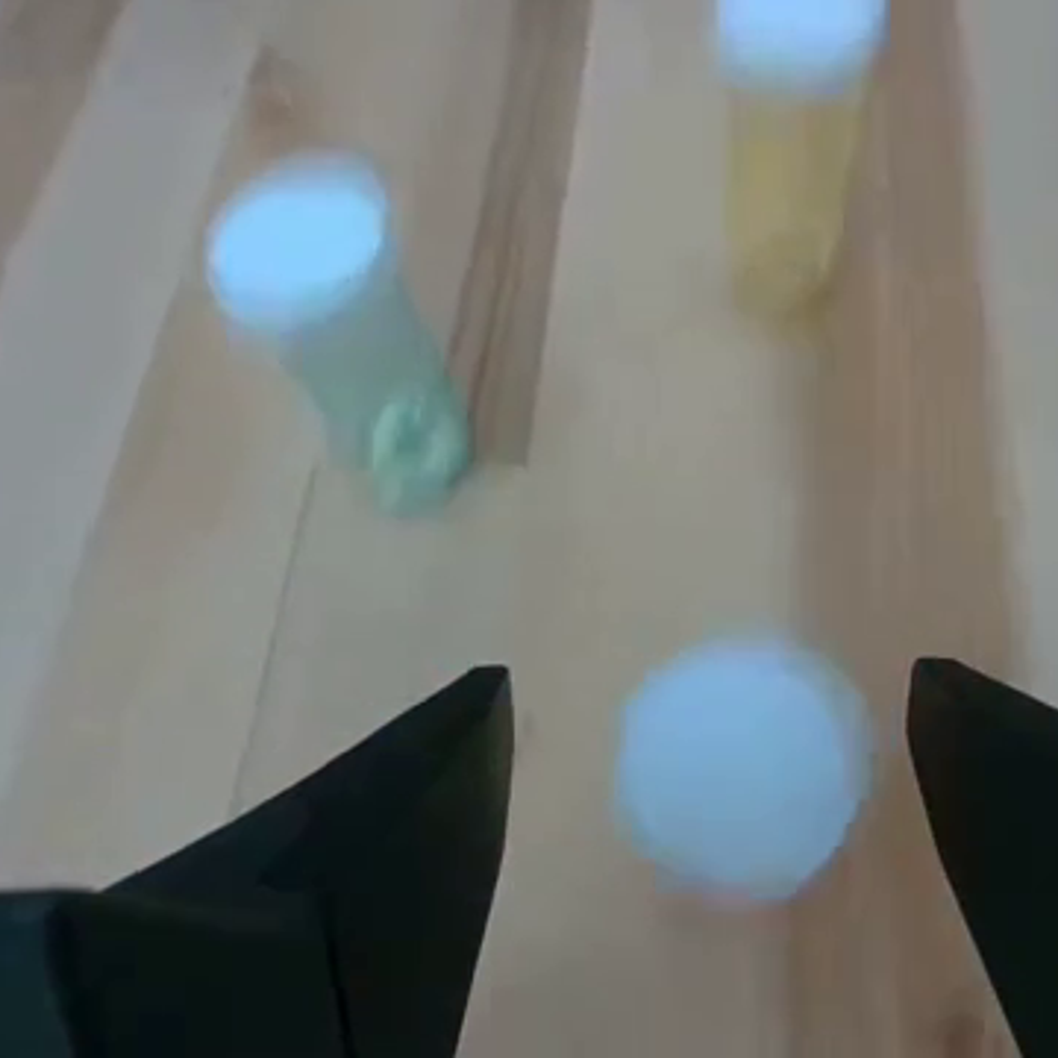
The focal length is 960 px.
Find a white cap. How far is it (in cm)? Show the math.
Location: (774, 54)
Opposite edges: (718, 48), (877, 48)
Apparent size = 877 - 718 = 159 px
Real size ≈ 2.5 cm
Depth = focal length · real size / apparent size = 960 · 2.5 / 159 = 15.1 cm
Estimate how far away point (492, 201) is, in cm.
21.9
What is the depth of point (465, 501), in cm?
18.5
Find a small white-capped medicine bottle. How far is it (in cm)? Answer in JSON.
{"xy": [310, 292], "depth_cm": 13.3}
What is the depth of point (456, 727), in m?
0.087
